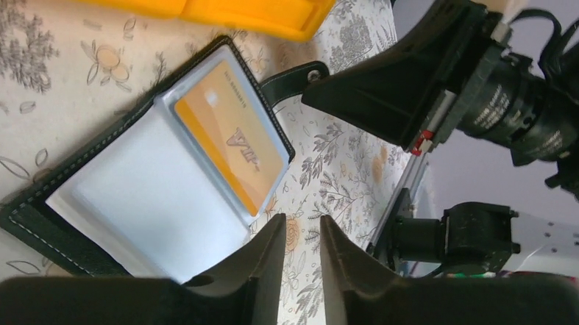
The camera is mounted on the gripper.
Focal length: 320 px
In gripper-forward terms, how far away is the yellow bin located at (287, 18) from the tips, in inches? 5.2 inches from the fingertips.
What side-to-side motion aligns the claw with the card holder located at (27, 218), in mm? About 98 millimeters left, I think.
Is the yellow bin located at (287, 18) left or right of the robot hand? Left, no doubt.
